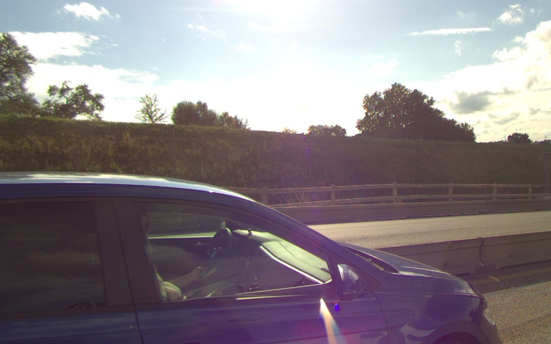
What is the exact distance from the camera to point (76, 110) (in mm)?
55596

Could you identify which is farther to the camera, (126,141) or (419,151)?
(419,151)

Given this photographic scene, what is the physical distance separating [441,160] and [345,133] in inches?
680

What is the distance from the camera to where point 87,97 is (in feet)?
185

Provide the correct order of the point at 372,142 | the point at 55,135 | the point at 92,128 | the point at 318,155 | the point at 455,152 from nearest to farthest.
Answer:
the point at 55,135
the point at 92,128
the point at 318,155
the point at 372,142
the point at 455,152

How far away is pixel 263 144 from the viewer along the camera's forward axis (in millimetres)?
52947

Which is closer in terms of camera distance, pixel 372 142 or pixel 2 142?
pixel 2 142

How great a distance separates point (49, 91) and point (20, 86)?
1420cm

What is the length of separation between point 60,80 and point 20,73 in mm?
12344

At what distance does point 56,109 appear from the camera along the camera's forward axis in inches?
2218

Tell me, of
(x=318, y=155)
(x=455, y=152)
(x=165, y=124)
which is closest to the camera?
(x=165, y=124)

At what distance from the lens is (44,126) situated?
4479cm

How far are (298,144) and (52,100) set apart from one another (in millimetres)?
32732

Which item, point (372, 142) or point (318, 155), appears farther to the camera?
point (372, 142)

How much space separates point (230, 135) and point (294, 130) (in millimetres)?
11254

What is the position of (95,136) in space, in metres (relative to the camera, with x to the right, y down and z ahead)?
(-18.98, -3.59, 45.33)

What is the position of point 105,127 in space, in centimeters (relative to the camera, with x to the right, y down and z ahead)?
(-1886, -480, 4765)

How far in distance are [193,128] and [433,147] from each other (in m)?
42.6

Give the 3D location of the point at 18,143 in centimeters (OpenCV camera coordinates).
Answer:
(-2425, -266, 4109)

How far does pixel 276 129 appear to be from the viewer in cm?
5937

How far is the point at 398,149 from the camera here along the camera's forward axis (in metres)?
65.0

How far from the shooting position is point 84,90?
184ft

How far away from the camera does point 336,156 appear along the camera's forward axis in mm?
57418
